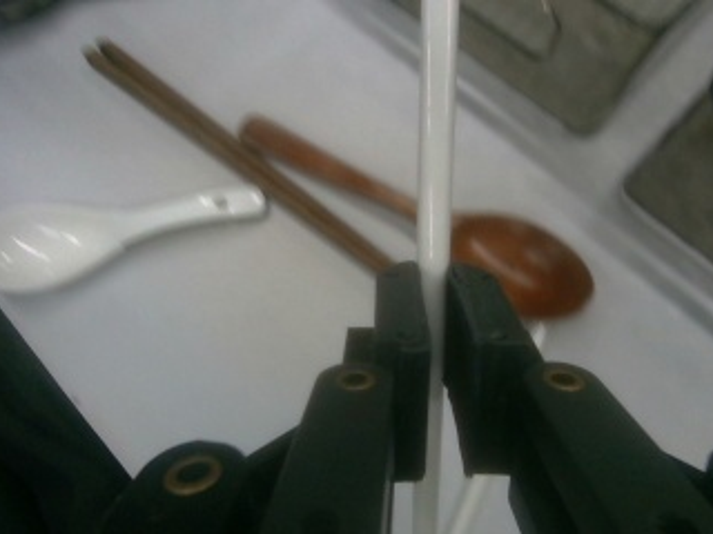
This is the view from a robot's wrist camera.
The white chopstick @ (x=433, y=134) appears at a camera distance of 0.085 metres.
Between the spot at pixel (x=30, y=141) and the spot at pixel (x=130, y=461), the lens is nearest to the spot at pixel (x=130, y=461).
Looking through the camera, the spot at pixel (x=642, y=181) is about 0.200 metres away.
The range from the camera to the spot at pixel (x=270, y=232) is 0.238 metres.
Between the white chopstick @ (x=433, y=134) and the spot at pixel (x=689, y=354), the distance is 0.181 metres.
